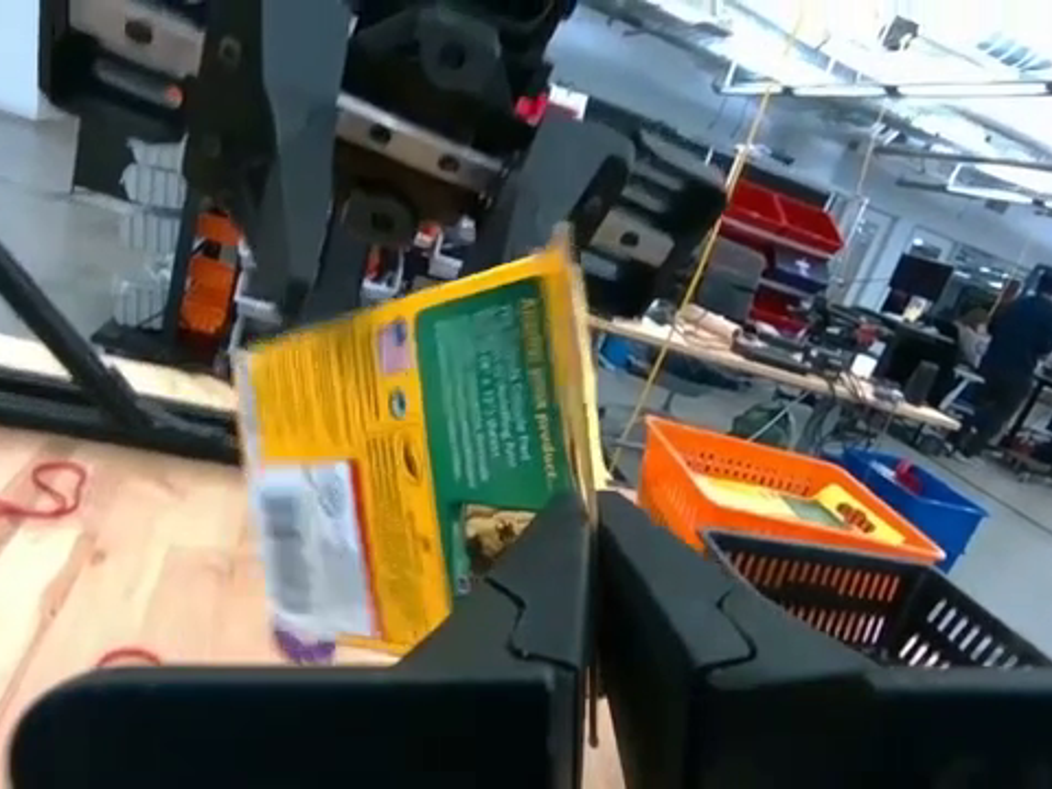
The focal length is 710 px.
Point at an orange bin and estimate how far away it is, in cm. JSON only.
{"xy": [801, 472], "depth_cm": 47.6}
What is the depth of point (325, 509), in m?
0.147
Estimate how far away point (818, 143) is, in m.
5.114
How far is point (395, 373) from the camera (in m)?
0.139
